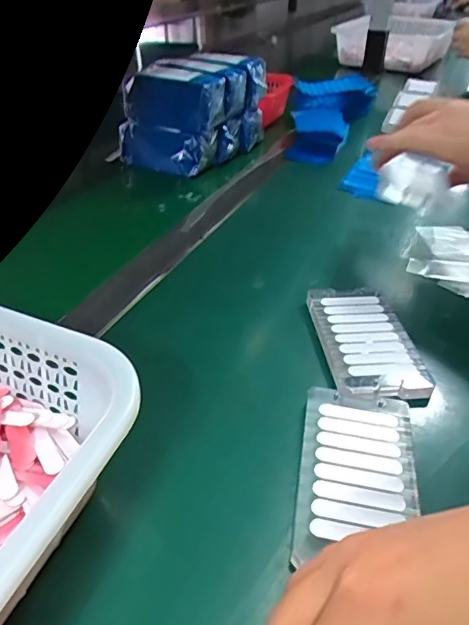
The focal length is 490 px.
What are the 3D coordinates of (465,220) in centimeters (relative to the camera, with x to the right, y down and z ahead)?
(25.0, -10.0, 52.8)

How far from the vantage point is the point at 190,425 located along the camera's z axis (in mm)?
333

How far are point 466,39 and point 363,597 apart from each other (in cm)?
118.3

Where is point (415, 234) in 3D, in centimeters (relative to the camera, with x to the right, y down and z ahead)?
(19.3, -8.3, 52.2)

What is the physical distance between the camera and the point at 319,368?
1.202ft

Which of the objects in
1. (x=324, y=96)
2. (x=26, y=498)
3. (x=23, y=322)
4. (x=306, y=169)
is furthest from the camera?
(x=324, y=96)

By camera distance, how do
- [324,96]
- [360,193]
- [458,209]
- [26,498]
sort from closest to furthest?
1. [26,498]
2. [458,209]
3. [360,193]
4. [324,96]

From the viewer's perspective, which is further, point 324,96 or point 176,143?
point 324,96

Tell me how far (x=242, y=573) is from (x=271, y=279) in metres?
0.27

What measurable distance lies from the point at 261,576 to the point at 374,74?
3.764ft

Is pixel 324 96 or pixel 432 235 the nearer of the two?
pixel 432 235

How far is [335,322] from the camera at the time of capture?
15.73 inches

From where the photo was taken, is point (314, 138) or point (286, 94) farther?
point (286, 94)

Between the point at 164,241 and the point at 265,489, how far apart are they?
286 millimetres

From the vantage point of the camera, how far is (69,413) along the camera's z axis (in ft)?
0.94

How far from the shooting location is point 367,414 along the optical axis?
12.95 inches

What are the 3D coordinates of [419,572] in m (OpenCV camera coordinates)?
(0.062, 0.087, 0.165)

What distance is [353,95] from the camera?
83.2cm

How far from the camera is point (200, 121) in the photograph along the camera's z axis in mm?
619

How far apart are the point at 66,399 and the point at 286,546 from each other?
0.490ft

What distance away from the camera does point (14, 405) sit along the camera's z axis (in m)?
0.30

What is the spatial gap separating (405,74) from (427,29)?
1.135 feet

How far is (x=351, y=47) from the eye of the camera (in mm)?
1123
